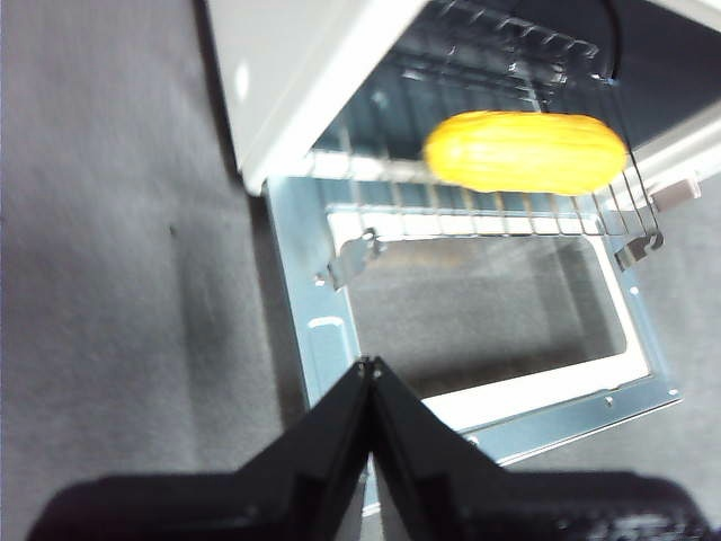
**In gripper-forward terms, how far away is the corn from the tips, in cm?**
17.1 cm

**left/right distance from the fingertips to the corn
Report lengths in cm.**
right 6.0 cm

